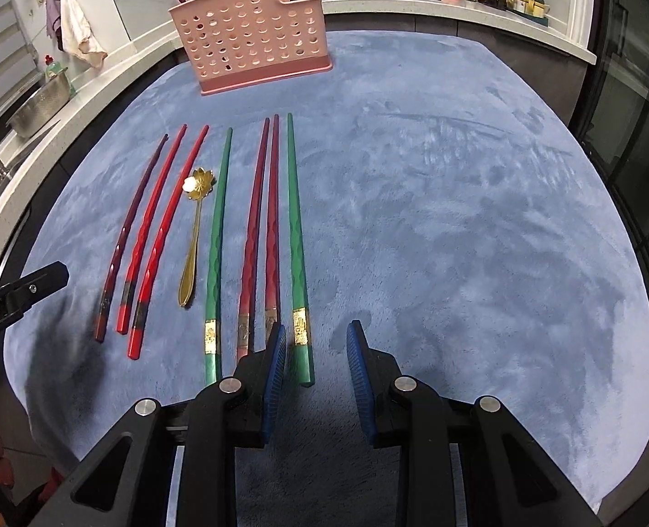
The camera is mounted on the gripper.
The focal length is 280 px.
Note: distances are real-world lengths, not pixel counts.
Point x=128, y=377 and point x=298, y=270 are 13 centimetres apart.
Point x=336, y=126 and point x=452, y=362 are 21 centimetres apart.
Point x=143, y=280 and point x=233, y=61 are 29 centimetres apart.
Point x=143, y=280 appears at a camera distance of 17 centimetres.
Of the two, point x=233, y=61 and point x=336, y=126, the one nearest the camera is point x=336, y=126.
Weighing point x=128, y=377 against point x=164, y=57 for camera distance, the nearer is point x=128, y=377.
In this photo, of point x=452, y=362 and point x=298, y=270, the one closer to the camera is point x=452, y=362.
